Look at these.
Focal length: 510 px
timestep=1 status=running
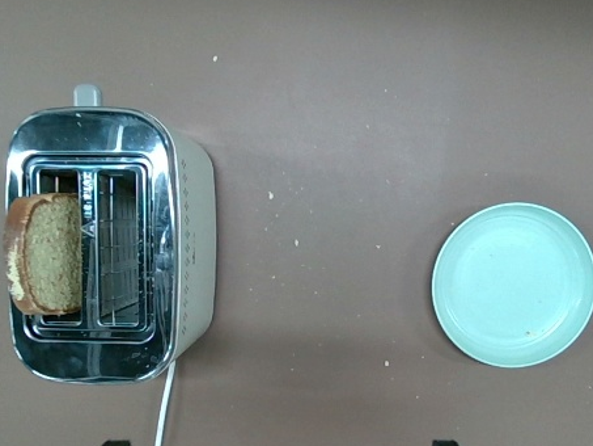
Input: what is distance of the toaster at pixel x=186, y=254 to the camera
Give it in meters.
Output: The toaster at pixel x=186, y=254 lies at roughly 0.484 metres from the camera.
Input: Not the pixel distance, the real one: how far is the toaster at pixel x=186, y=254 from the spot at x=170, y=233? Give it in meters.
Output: The actual distance between the toaster at pixel x=186, y=254 and the spot at x=170, y=233 is close to 0.040 metres.
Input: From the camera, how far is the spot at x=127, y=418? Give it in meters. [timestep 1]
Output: The camera sees the spot at x=127, y=418 at a depth of 0.641 metres.
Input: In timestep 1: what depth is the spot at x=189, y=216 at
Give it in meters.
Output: The distance between the lens and the spot at x=189, y=216 is 0.491 metres.
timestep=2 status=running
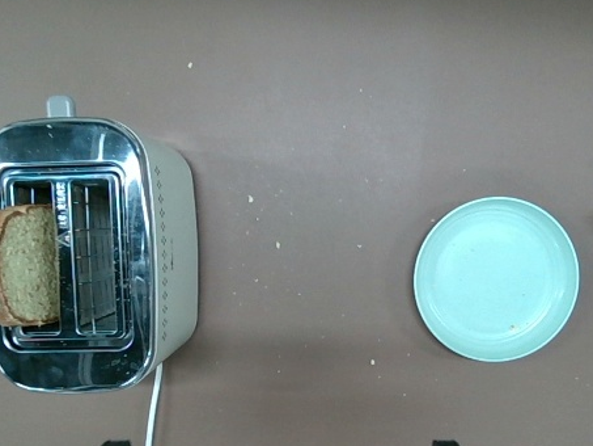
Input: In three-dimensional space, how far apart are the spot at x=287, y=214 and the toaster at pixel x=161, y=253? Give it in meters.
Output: The segment joining the spot at x=287, y=214 and the toaster at pixel x=161, y=253 has a length of 0.194 metres.
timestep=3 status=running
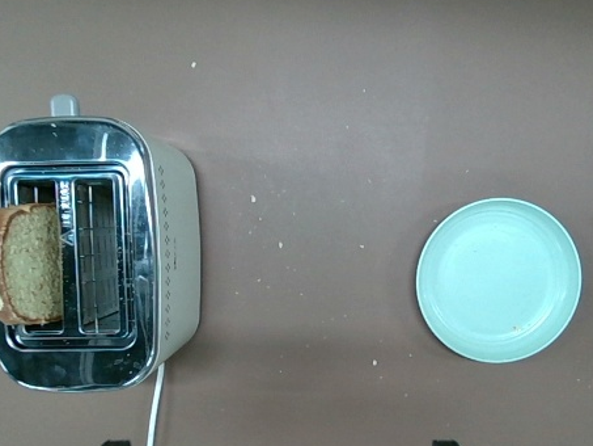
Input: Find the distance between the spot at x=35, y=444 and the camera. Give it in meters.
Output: The estimated depth of the spot at x=35, y=444 from the camera is 0.649 metres.
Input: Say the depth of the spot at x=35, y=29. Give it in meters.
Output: The spot at x=35, y=29 lies at roughly 0.647 metres from the camera.
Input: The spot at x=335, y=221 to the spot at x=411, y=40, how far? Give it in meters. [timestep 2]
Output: Measured in 3D, the distance from the spot at x=335, y=221 to the spot at x=411, y=40 is 0.236 metres.
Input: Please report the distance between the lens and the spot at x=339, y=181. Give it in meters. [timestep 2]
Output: The camera depth at the spot at x=339, y=181 is 0.627 metres.
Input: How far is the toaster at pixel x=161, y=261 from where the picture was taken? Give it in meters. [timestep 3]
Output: The camera sees the toaster at pixel x=161, y=261 at a depth of 0.469 metres.
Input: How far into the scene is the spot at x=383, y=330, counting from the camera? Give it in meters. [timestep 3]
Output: The camera depth at the spot at x=383, y=330 is 0.624 metres.
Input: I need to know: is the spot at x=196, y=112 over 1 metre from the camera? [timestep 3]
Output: No.
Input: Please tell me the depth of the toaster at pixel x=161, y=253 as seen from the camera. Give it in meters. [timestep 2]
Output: Seen from the camera, the toaster at pixel x=161, y=253 lies at a depth of 0.480 metres.
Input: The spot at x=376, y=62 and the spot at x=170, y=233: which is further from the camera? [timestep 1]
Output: Of the spot at x=376, y=62 and the spot at x=170, y=233, the one with the larger depth is the spot at x=376, y=62.
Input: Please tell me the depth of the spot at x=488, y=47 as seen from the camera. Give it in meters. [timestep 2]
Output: The picture puts the spot at x=488, y=47 at a depth of 0.617 metres.
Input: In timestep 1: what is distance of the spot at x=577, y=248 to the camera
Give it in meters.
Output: The spot at x=577, y=248 has a depth from the camera of 0.595 metres.
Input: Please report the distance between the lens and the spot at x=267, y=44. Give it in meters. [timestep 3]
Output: The camera sees the spot at x=267, y=44 at a depth of 0.632 metres.
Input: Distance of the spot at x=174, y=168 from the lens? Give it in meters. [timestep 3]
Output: The spot at x=174, y=168 appears at a camera distance of 0.539 metres.
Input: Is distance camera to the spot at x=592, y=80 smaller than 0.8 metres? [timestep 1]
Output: Yes.
